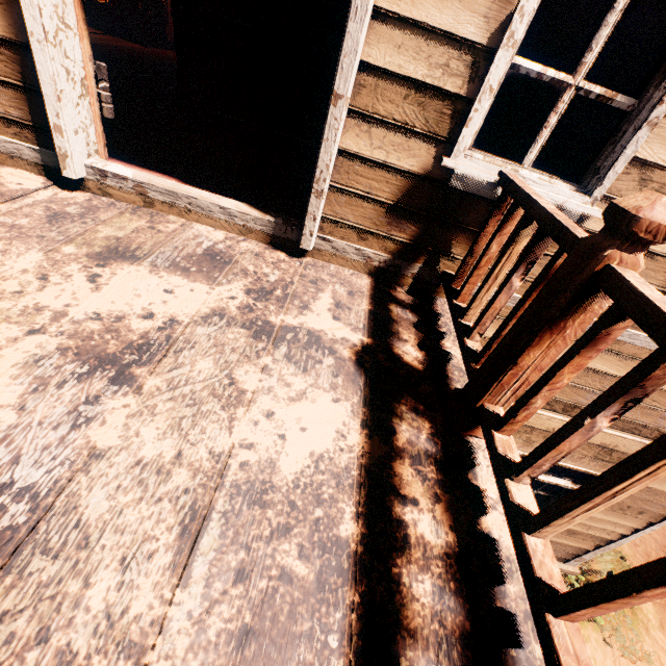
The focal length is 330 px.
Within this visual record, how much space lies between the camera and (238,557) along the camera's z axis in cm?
100

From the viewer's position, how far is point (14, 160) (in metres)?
2.32

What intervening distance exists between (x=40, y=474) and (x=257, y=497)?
2.18 feet

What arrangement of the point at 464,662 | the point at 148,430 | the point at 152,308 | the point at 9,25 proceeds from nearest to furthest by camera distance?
the point at 464,662, the point at 148,430, the point at 152,308, the point at 9,25

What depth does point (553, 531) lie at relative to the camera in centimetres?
102

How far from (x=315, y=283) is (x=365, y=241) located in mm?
496

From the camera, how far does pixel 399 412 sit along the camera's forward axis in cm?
159

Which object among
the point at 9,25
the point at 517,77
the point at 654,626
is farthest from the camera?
the point at 517,77

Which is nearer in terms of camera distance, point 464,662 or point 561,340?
point 464,662

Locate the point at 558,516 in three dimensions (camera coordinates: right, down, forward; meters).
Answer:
(0.66, 0.54, 0.97)

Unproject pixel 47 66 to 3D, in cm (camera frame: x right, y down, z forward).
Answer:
(-159, -149, 185)

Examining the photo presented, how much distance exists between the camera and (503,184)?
1.87 m

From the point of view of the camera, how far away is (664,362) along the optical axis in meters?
0.81

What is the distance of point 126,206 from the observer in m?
2.37

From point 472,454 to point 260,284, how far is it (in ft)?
4.90

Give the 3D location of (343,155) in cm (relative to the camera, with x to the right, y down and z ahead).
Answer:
(7, -110, 207)

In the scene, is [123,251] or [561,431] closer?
[561,431]

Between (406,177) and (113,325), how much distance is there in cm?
184

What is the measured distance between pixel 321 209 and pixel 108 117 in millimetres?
1576

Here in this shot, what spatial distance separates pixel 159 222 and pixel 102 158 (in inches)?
26.4

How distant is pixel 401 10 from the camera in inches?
64.2

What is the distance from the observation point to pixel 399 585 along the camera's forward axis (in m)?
1.05

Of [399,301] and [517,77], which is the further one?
[517,77]
